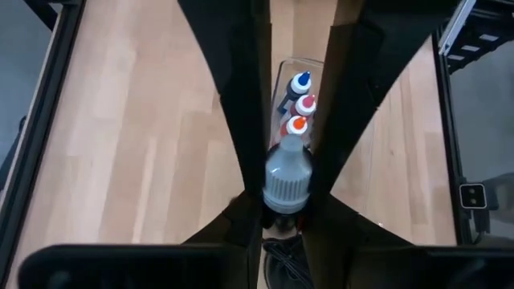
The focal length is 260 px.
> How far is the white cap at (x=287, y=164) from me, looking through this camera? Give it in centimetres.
8.1 centimetres
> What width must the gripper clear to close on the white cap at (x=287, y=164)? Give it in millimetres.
14 millimetres
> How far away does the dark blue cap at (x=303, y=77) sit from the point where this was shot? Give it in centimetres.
38.5 centimetres
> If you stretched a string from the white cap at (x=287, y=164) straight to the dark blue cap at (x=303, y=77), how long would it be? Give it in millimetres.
328 millimetres
